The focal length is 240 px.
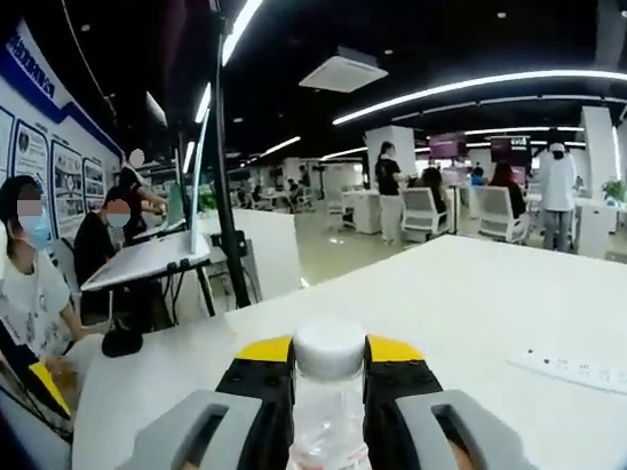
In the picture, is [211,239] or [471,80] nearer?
[211,239]

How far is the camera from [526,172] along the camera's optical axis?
1.96 meters

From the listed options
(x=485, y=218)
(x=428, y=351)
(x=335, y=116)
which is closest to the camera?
(x=428, y=351)

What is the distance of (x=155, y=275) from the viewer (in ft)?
1.09

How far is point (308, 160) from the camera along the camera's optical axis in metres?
5.41

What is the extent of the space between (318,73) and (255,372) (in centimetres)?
333.1

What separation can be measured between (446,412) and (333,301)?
0.45 meters

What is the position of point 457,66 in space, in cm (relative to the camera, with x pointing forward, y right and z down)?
(241.8, 204.7, -246.7)

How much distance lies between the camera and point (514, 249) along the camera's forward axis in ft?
1.96

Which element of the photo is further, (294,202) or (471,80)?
(294,202)

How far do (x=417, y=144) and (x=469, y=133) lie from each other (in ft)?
5.10

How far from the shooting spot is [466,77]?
2.61 m

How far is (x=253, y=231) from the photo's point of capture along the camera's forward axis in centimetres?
192.9

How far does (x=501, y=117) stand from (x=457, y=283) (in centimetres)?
568.7

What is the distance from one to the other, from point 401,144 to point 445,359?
19.341ft

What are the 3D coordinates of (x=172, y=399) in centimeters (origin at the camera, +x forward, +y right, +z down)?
(22.4, -19.2, 21.8)

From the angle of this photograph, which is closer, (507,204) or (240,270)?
(240,270)

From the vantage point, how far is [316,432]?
0.19 metres

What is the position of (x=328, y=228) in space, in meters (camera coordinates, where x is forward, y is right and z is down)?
(5.039, 0.322, -0.143)

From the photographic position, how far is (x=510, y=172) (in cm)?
174.4

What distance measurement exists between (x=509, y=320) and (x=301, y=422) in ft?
1.19

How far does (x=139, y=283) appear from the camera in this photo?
322 mm

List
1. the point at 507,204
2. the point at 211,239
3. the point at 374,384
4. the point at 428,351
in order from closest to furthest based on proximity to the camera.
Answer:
the point at 374,384
the point at 428,351
the point at 211,239
the point at 507,204
